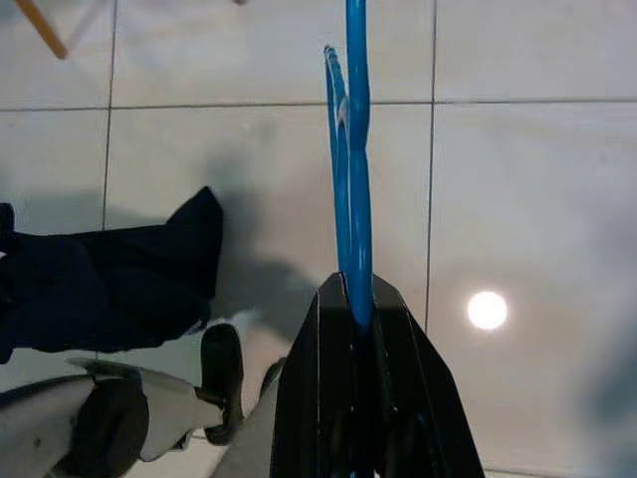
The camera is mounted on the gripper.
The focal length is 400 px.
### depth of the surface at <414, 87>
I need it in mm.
692 millimetres

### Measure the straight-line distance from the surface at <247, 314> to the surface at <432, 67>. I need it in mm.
537 millimetres

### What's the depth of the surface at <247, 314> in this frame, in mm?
715 millimetres

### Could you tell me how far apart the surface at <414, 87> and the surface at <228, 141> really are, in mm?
343 millimetres

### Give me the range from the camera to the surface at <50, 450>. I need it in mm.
291 millimetres

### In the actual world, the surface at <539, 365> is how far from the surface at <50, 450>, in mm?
660 millimetres

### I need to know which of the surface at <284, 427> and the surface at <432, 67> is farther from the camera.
the surface at <432, 67>

